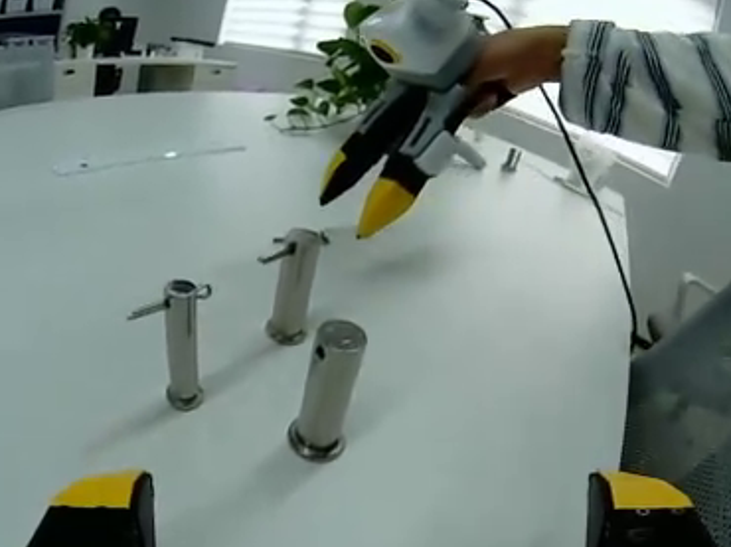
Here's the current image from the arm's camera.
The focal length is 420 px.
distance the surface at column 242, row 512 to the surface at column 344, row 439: 6.2 centimetres
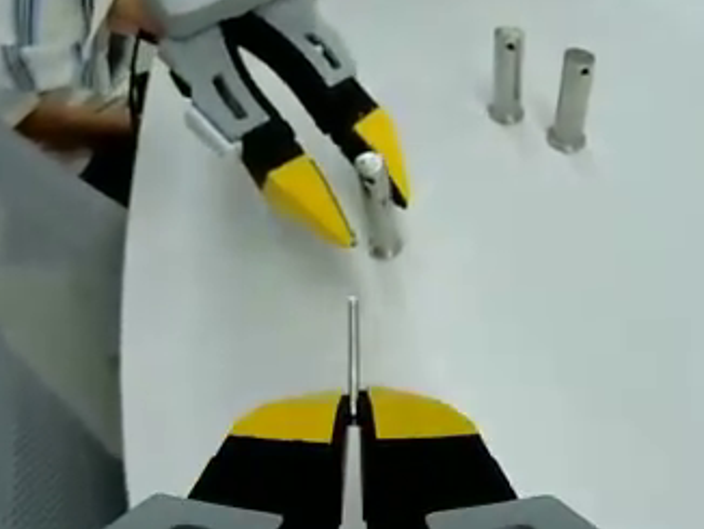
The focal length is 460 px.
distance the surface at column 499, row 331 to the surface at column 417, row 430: 12.8 centimetres
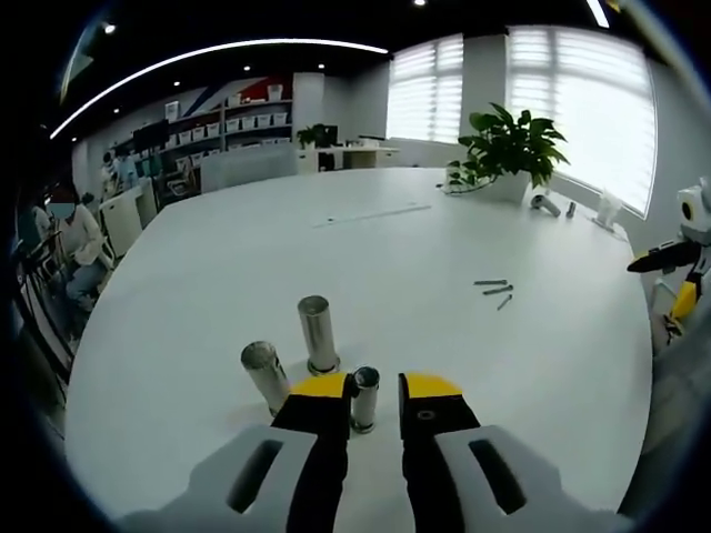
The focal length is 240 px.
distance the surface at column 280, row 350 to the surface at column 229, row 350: 5.0 centimetres
